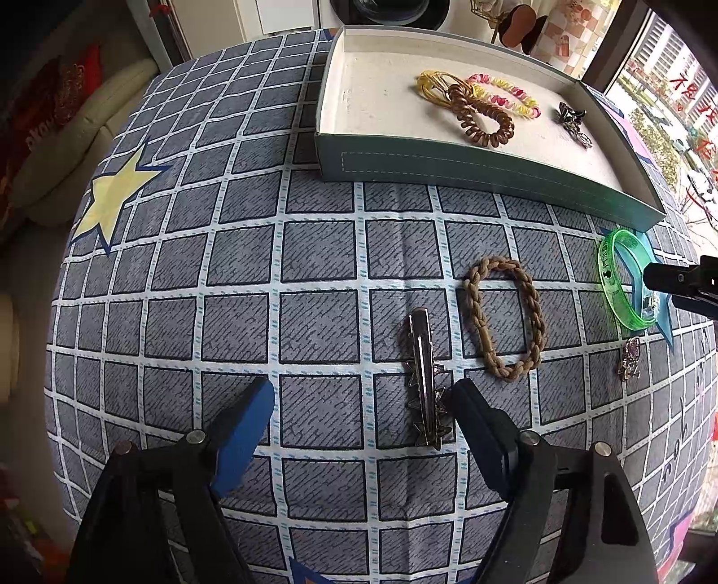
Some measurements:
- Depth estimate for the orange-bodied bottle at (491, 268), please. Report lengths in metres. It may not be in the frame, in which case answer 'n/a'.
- n/a
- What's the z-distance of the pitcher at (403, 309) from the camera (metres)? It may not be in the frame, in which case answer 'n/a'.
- n/a
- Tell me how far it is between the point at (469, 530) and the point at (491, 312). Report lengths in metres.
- Approx. 0.12 m
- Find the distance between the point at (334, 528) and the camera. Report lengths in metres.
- Approx. 0.10 m
